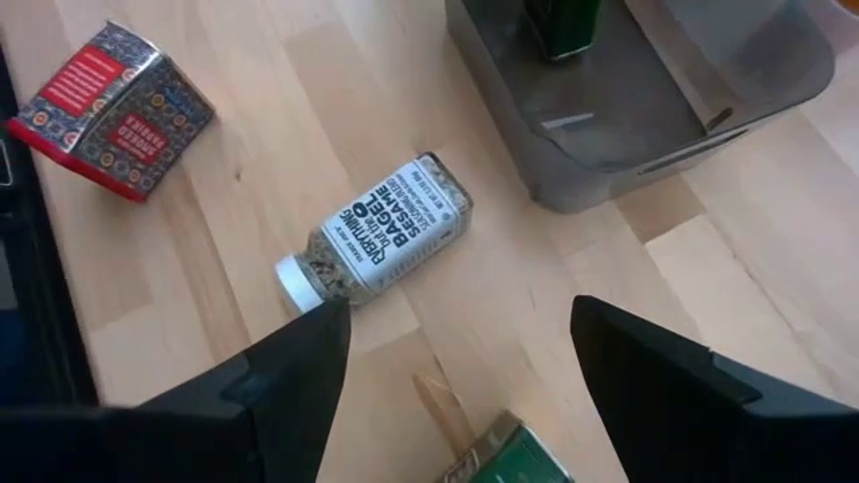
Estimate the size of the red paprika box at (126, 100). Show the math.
Actual size ≈ 8.1 cm
Opposite edges: (69, 169), (165, 54)
Apparent size = sqrt((165 - 69)^2 + (169 - 54)^2) = 150 px
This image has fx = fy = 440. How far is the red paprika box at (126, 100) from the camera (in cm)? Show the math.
Distance = focal length * actual size / apparent size = 440 * 8.1 / 150 = 23.8 cm
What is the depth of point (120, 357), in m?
0.260
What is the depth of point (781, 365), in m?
0.241
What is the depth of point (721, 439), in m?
0.064
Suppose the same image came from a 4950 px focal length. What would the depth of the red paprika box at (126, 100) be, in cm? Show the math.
Distance = focal length * actual size / apparent size = 4950 * 8.1 / 150 = 267.3 cm
